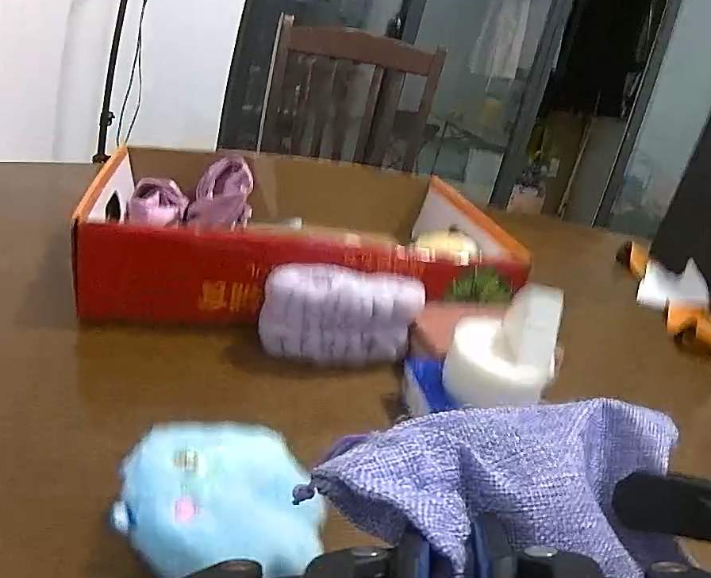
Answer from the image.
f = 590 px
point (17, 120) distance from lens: 4.7 ft
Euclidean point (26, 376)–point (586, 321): 1.6 ft
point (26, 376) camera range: 1.0 ft
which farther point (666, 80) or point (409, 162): point (666, 80)
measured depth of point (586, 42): 9.6 ft
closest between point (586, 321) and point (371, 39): point (586, 321)
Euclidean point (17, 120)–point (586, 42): 9.1 ft
